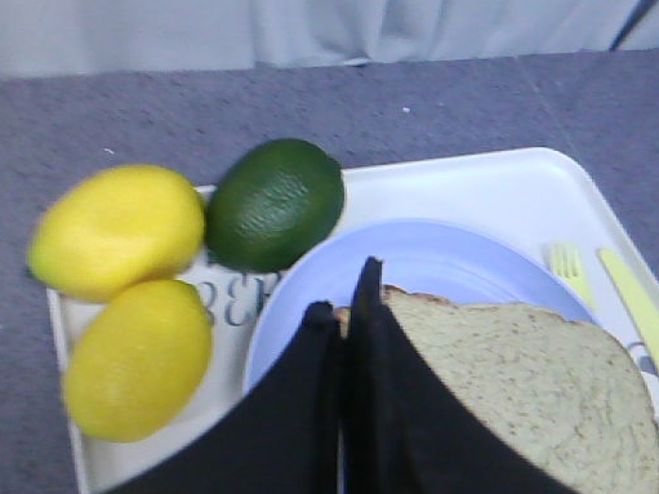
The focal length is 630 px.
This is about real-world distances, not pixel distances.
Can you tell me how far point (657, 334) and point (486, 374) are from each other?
186 millimetres

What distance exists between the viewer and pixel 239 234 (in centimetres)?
34.2

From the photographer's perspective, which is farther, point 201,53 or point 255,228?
point 201,53

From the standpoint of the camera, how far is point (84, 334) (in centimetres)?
29.5

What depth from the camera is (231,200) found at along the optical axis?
343 mm

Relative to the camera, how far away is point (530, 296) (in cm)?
41.7

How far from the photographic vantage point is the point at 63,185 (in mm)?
378

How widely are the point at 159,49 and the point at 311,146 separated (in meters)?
0.137

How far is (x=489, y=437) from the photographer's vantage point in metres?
0.076

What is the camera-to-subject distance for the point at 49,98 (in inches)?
15.98

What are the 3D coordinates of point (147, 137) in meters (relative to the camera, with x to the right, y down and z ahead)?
(-0.118, -0.072, 0.414)

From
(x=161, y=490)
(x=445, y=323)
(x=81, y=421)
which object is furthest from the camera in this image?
(x=445, y=323)

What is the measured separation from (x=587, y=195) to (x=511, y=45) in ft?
0.511

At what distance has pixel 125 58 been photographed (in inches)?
16.50

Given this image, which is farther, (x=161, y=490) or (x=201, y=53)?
(x=201, y=53)

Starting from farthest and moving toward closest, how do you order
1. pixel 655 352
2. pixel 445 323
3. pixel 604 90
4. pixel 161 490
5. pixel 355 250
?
pixel 604 90, pixel 655 352, pixel 355 250, pixel 445 323, pixel 161 490

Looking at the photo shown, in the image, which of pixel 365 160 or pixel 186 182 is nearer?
pixel 186 182

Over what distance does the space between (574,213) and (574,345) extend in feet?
0.569

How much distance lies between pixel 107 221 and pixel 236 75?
0.640 feet

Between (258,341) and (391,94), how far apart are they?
258mm

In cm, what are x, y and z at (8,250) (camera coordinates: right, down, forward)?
(-17.1, 0.2, 34.8)

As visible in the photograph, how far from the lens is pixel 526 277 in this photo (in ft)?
1.379

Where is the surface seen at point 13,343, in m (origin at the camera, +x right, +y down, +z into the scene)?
(-0.156, 0.047, 0.326)
